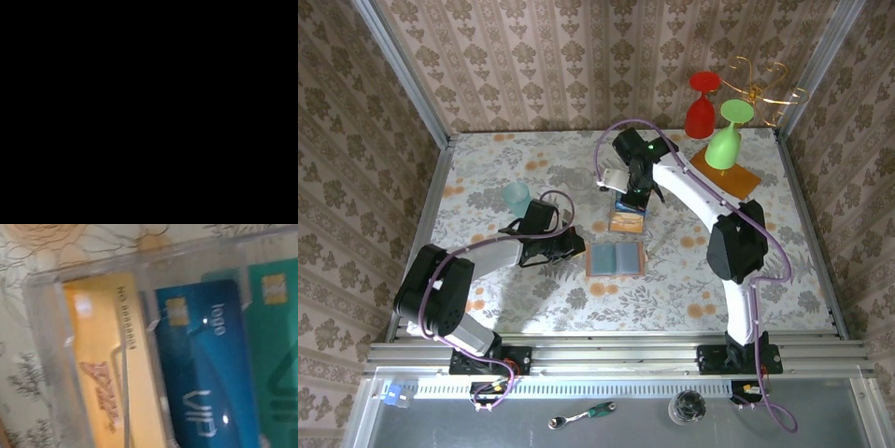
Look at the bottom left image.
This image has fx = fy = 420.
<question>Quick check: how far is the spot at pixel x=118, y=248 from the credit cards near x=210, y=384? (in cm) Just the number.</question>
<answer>7.8</answer>
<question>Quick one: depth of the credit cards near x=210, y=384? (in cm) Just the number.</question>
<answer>17.0</answer>
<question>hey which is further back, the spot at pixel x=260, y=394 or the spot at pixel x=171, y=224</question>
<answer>spot at pixel x=171, y=224</answer>
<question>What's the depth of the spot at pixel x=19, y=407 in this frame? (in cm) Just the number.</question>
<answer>20.4</answer>
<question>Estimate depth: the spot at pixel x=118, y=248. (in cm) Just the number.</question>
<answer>20.1</answer>
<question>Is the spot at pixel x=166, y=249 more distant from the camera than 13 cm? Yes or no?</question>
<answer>yes</answer>
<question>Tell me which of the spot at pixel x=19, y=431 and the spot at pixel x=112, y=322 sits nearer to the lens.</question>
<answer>spot at pixel x=112, y=322</answer>
